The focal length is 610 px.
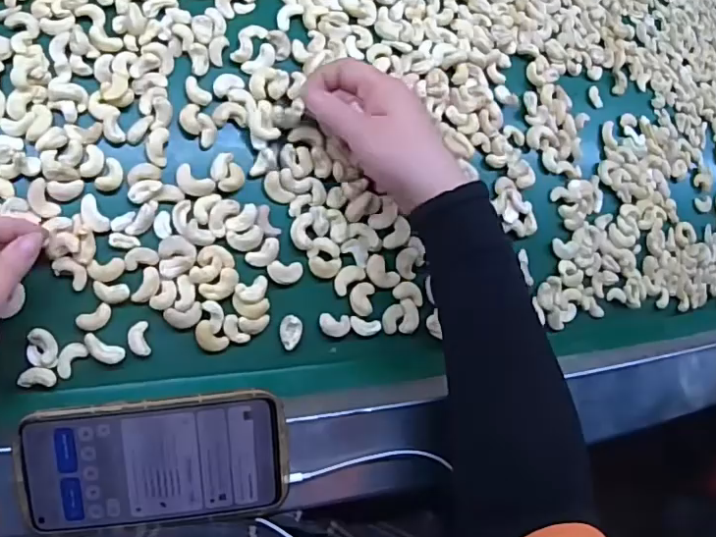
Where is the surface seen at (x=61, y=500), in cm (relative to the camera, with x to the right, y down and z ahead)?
(-16.7, 13.5, 30.1)

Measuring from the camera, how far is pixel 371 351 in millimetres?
432

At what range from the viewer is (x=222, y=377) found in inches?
15.14

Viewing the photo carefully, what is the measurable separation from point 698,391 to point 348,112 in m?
0.47

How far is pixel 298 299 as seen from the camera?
1.333 feet

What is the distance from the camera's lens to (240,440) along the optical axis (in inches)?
13.71

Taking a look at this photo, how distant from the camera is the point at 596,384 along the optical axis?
473 mm

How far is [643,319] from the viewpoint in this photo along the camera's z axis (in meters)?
0.55

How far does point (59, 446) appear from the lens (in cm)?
30.4

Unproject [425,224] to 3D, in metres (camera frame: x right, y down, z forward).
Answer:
(0.044, -0.028, 0.390)

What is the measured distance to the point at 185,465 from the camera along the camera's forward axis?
0.33m

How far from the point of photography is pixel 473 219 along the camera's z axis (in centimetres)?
38.0

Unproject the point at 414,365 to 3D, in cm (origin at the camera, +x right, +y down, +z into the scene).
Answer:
(4.4, 7.0, 45.0)
